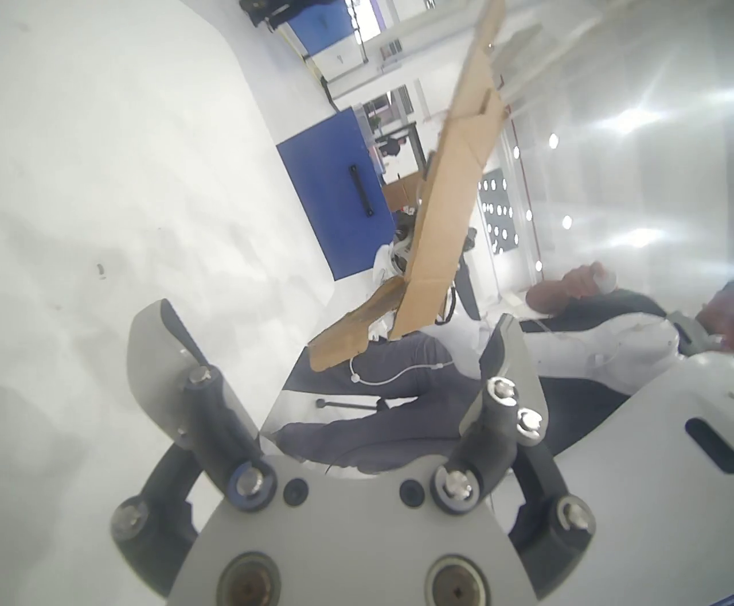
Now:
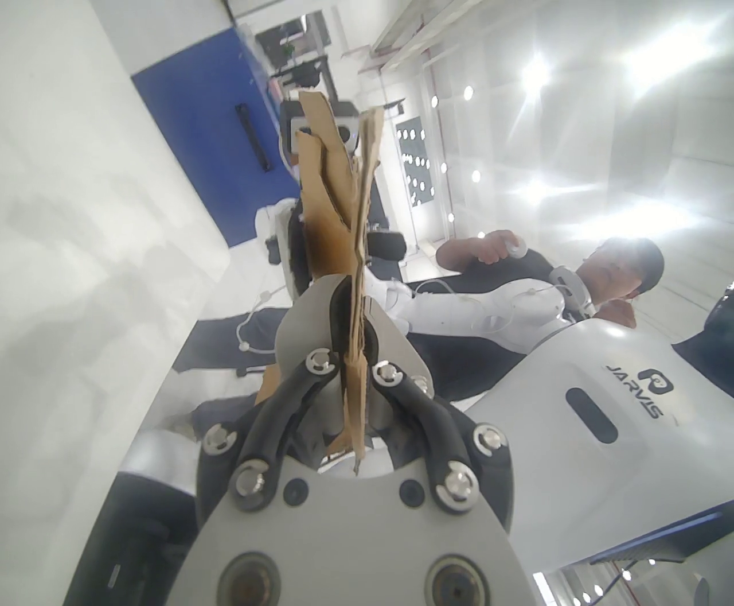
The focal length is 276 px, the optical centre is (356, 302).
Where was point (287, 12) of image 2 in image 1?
[375, 90]
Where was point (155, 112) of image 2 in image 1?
[289, 174]
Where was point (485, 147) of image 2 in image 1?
[575, 192]
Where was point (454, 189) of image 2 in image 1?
[541, 236]
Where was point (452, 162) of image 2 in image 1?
[538, 209]
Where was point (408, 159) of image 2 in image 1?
[489, 209]
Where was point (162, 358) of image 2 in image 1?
[292, 355]
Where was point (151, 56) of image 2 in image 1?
[270, 134]
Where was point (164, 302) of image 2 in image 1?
[294, 312]
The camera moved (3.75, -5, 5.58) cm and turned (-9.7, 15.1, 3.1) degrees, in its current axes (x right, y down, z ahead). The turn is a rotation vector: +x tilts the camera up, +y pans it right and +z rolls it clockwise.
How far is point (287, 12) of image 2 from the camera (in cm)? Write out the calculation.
Match in image 1: (375, 90)
Lens distortion: too large to triangulate
Depth ~ 474.7 cm
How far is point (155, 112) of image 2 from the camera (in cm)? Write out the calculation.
Match in image 1: (289, 174)
Lens distortion: too large to triangulate
Depth ~ 53.8 cm
